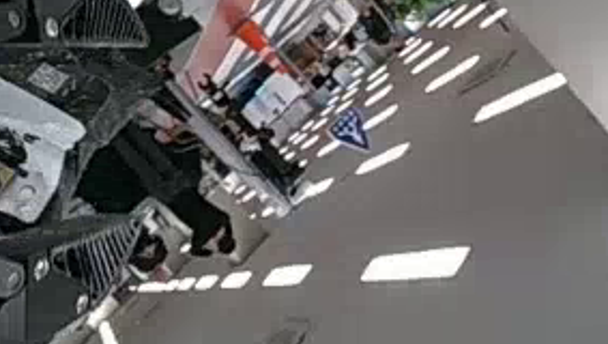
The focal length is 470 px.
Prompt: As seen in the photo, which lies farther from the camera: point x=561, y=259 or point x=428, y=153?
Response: That's point x=428, y=153.

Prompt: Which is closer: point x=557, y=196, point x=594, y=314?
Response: Point x=594, y=314 is the nearer one.

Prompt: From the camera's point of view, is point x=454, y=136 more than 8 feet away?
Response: yes

